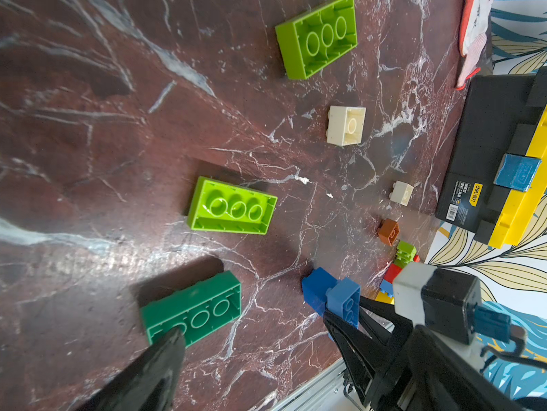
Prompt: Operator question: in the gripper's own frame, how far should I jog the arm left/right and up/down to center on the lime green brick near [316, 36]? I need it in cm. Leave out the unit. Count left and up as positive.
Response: (-1.4, 11.4)

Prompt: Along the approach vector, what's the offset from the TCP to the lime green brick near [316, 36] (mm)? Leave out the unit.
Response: 131

